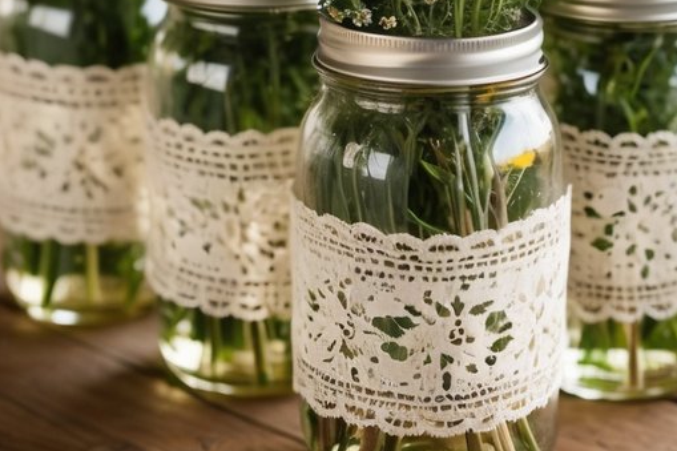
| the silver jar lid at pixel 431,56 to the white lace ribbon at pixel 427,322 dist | 4.2 inches. |
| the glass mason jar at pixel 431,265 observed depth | 45.7 inches. |
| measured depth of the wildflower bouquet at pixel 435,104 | 45.5 inches. |
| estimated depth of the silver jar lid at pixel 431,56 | 44.9 inches. |
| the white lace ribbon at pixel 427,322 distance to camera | 45.9 inches. |
